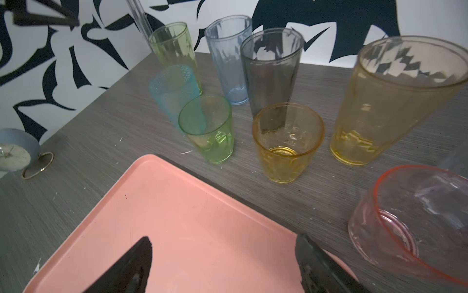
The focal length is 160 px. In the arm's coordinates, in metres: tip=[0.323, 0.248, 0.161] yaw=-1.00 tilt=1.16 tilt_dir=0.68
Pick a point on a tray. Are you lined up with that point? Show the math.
Tray: at (221, 248)
Spot straight below the gripper: (249, 266)
Gap right in the image ≈ -0.035 m
Gap up in the image ≈ 0.020 m
Image right, in the arm's axes = (cos(yaw), sin(yaw)) = (cos(-1.00), sin(-1.00)) = (0.540, -0.841)
Image up, in the arm's axes = (-sin(yaw), cos(yaw)) = (0.841, 0.540)
Move = gap right · image right + gap up · image up = -0.035 · (0.540, -0.841) + 0.020 · (0.841, 0.540) = (-0.002, 0.040) m
Goal = tip + move = (0.323, 0.248) + (-0.002, 0.040) = (0.321, 0.288) m
Length of the move = √((-0.002)² + 0.040²) = 0.040 m
Lined up (within 0.02 m)? 0.040 ≥ 0.02, so no
